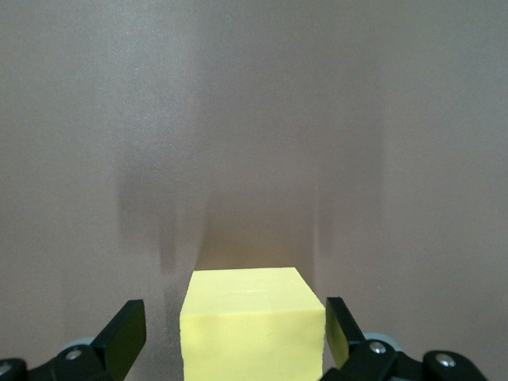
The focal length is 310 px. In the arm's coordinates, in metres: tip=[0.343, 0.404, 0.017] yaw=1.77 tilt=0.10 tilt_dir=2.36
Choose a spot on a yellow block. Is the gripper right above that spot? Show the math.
Yellow block: at (252, 321)
Going straight down, the gripper lands at: (235, 303)
Offset right in the image: about 0.007 m
Offset up in the image: about 0.008 m, after correcting for the viewing angle (in raw pixels, the point is below the landing spot)
Image right, in the arm's axes = (cos(yaw), sin(yaw)) = (cos(1.77), sin(1.77)) = (-0.198, 0.980)
Image up, in the arm's axes = (-sin(yaw), cos(yaw)) = (-0.980, -0.198)
Move = offset right * image right + offset up * image up = 0.007 * (-0.198, 0.980) + 0.008 * (-0.980, -0.198) = (-0.009, 0.005) m
New position = tip + move = (0.343, 0.404) + (-0.009, 0.005) = (0.334, 0.409) m
Length of the move = sqrt((-0.009)^2 + 0.005^2) = 0.010 m
Lined up (within 0.02 m)? 0.010 < 0.02, so yes
